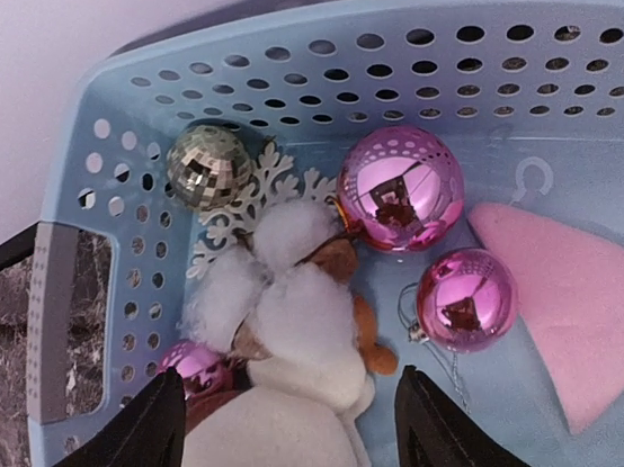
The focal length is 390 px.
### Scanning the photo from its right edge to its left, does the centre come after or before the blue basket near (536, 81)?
After

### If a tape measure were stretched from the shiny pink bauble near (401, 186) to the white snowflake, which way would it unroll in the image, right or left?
Left

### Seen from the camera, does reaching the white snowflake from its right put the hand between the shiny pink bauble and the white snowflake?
Yes

